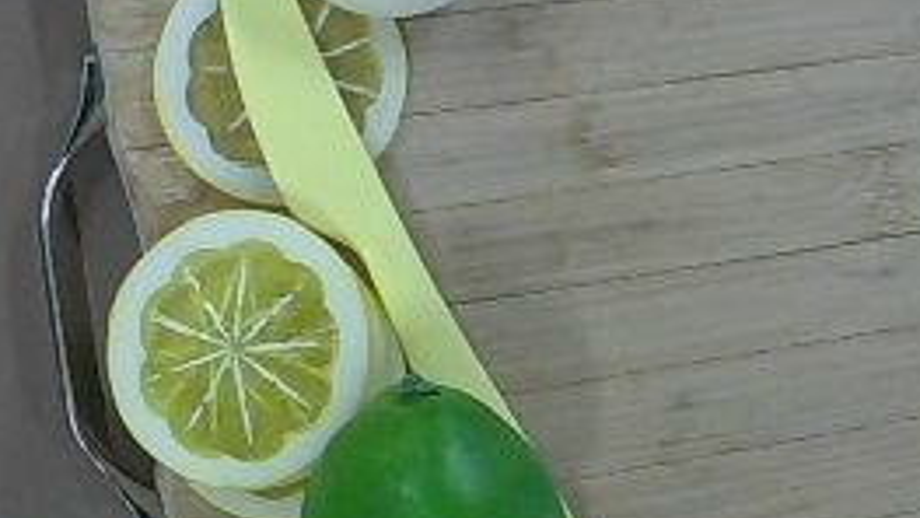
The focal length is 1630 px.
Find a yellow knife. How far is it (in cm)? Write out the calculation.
Pixel: (323, 169)
Opposite edges: (292, 208), (373, 167)
Apparent size = √((373 − 292)² + (208 − 167)²) = 91 px
Physical size ≈ 2.1 cm
Depth = focal length × physical size ÷ apparent size = 1630 × 2.1 ÷ 91 = 37.6 cm
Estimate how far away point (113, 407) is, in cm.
37.2
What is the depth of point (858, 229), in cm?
40.3
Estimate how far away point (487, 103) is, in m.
0.384
